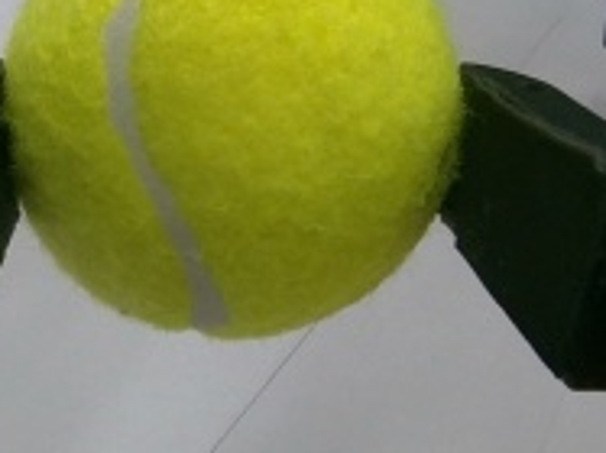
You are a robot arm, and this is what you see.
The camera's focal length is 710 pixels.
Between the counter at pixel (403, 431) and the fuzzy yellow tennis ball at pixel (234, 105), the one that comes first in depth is the fuzzy yellow tennis ball.
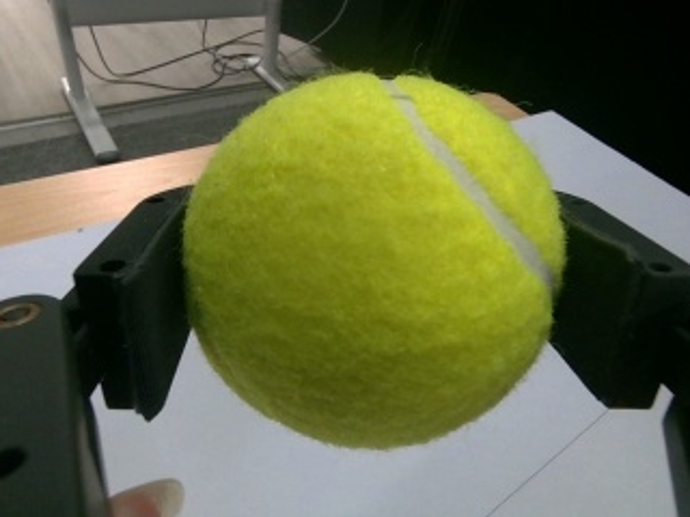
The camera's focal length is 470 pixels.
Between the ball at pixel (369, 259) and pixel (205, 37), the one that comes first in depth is the ball at pixel (369, 259).
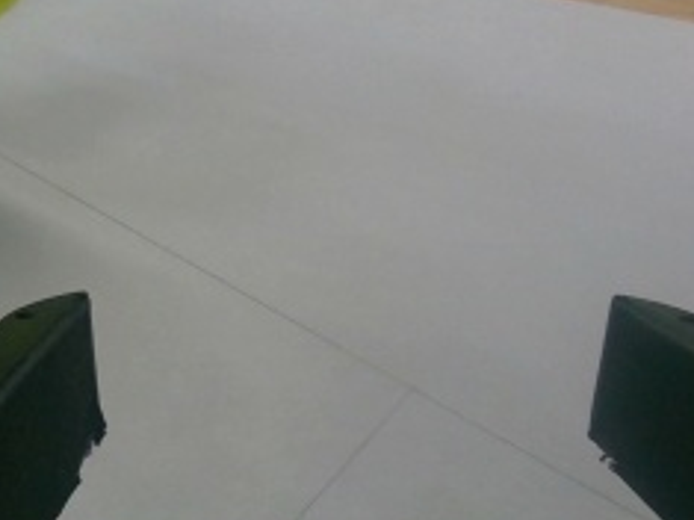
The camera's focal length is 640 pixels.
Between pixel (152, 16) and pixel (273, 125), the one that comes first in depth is pixel (273, 125).
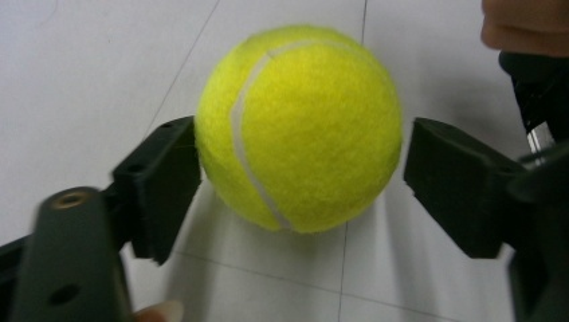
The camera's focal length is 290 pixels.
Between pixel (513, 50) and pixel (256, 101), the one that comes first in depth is pixel (256, 101).
